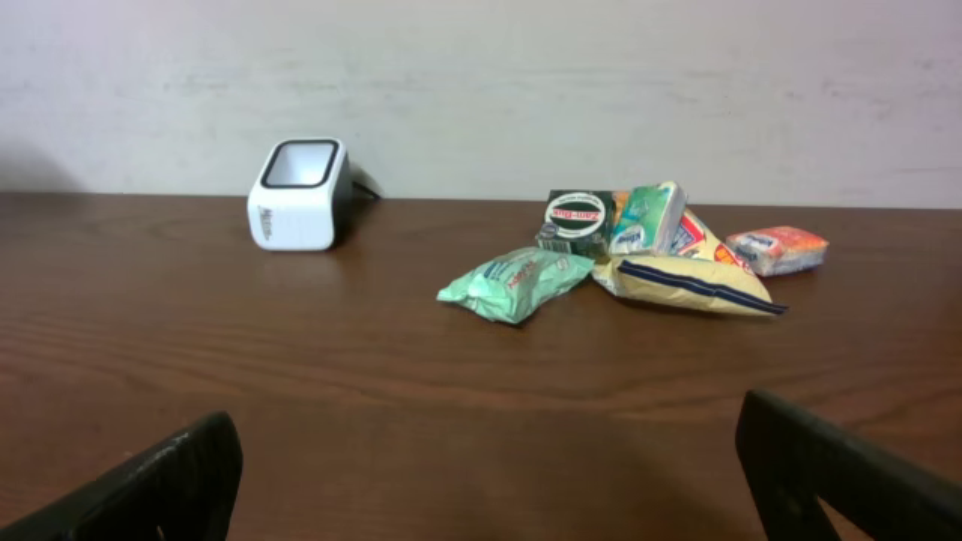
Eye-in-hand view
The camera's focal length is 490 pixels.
Along where the gripper points, the separation between its tips and the blue-green packet at column 526, row 277 is 0.292 metres.
Depth-wise, along the approach, the small barcode at column 559, row 247 lies in front of the fingers by 0.337 metres.
Compared with the fingertips, the blue-green packet at column 526, row 277 sits off to the side by 0.039 metres to the right.
Measured sideways from the fingers, the position of the small barcode at column 559, row 247 is 0.073 metres to the right.
